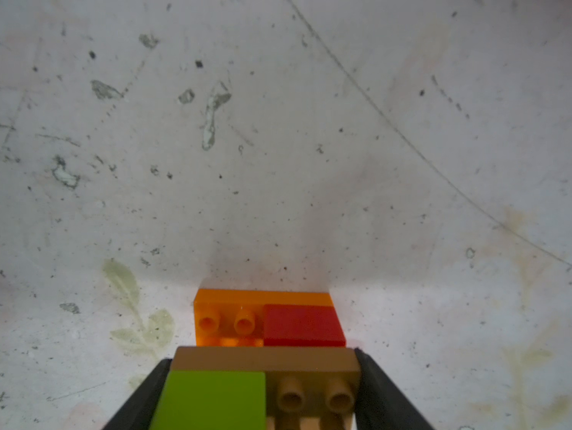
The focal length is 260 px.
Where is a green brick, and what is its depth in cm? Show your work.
Position in the image: (212, 404)
Edges: (157, 404), (265, 406)
Span in pixels = √((265 − 157)² + (406 − 404)²) = 108 px
Real span ≈ 3.1 cm
Distance from the camera = focal length × real span ÷ span in pixels = 260 × 3.1 ÷ 108 = 7.5 cm
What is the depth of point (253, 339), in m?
0.12
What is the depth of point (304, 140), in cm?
10.1
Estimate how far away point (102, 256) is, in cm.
12.0
